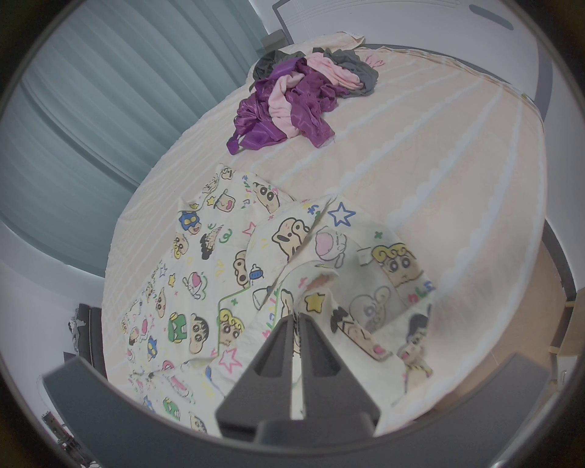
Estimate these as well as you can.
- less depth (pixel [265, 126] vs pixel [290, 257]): Pixel [290, 257].
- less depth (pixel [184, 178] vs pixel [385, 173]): Pixel [385, 173].
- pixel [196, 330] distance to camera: 174 mm.
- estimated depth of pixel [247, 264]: 180 mm.
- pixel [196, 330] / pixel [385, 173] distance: 317 mm.
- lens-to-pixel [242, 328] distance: 157 mm.
